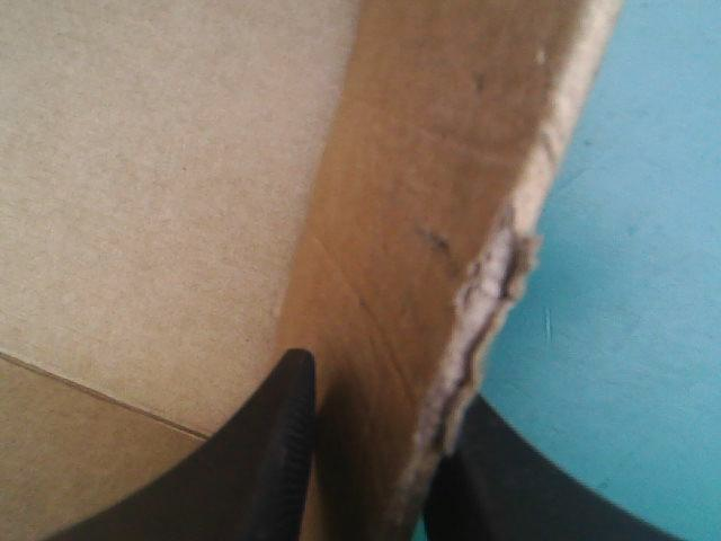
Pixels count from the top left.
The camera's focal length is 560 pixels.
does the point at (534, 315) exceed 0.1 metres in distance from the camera Yep
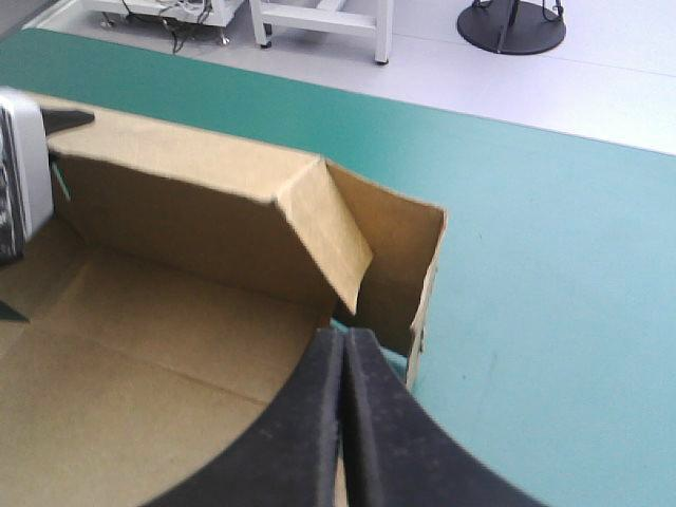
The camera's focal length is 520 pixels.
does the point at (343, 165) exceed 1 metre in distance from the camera Nope
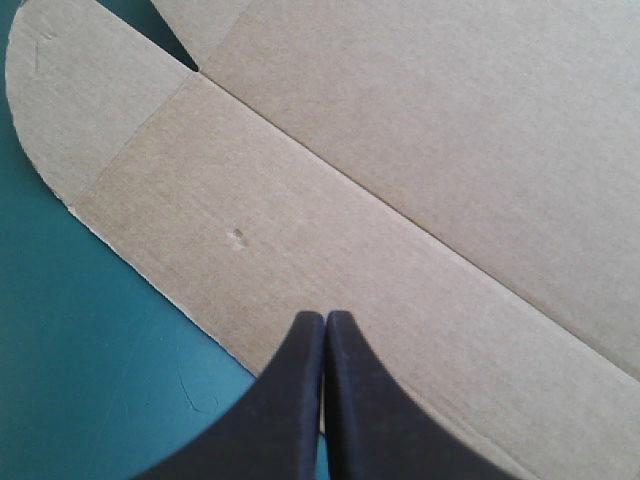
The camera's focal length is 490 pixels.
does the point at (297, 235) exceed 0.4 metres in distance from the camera Nope
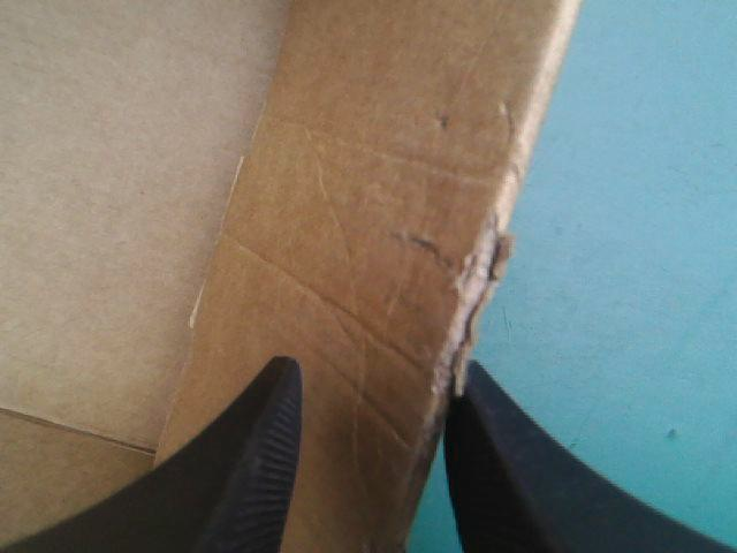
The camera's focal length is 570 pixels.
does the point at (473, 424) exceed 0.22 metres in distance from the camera Nope
